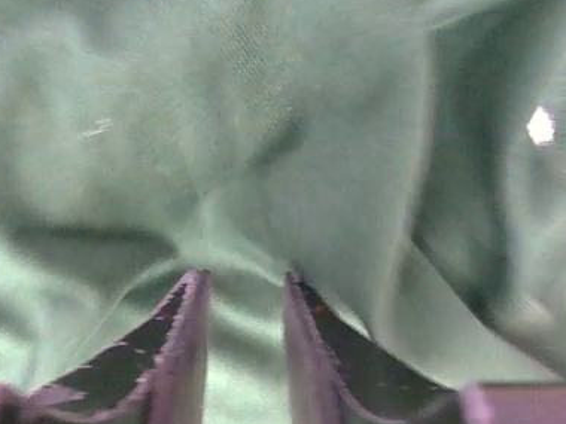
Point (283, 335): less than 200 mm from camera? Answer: Yes
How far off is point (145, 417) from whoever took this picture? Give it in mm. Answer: 64 mm.
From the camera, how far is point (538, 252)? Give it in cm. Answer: Looks like 15.3 cm.
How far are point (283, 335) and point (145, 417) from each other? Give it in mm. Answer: That's roughly 94 mm.
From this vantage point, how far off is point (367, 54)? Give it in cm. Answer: Roughly 12.5 cm.
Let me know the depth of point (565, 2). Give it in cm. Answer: Around 12.7 cm.
